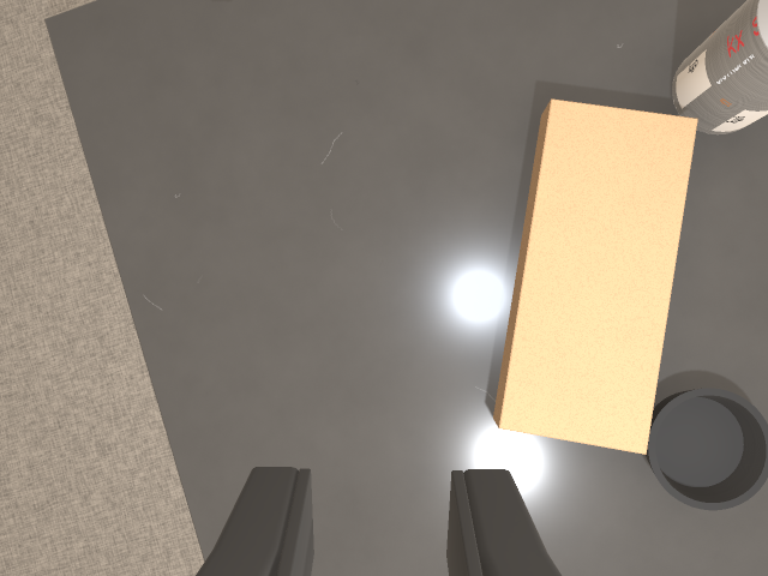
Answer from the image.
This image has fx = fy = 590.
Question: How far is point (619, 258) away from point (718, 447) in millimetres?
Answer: 158

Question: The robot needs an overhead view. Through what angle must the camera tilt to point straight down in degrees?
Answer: 4

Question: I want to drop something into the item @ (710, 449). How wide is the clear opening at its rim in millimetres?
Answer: 73

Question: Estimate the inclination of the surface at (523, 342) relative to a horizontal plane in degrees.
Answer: 0

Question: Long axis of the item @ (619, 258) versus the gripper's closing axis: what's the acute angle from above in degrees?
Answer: 81

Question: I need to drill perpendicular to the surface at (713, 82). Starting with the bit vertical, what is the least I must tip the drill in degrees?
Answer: 90

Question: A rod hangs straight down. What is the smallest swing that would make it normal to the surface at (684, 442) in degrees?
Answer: 0

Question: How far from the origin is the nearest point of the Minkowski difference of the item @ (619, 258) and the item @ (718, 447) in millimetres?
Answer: 4

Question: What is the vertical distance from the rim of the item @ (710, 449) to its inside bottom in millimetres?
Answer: 21

